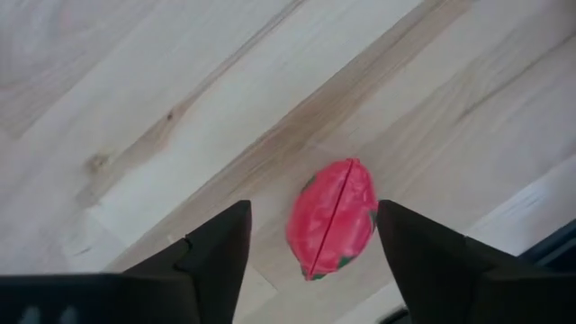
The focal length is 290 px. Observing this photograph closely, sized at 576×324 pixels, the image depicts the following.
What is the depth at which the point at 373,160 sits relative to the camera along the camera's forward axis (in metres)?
0.188

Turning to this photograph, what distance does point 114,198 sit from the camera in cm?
18.9

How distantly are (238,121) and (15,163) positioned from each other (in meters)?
0.143

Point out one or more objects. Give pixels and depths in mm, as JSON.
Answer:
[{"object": "red strawberry", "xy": [332, 219], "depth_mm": 151}]

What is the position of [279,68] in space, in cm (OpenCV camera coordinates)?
(-0.6, -5.7, 17.2)

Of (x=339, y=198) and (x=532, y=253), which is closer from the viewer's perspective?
(x=339, y=198)

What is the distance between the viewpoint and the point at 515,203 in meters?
0.199

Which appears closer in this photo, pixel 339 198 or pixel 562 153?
pixel 339 198

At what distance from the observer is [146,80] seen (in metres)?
0.172

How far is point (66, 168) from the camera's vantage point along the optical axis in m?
0.183

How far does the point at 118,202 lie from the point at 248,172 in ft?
0.290

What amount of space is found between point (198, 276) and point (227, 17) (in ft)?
0.493

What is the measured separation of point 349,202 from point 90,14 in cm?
17.7

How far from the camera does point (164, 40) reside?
0.167 m

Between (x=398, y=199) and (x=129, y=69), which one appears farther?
(x=398, y=199)

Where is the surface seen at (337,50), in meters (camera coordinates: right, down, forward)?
(0.028, -0.067, 0.171)

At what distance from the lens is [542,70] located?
177 mm

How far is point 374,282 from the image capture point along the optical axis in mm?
210
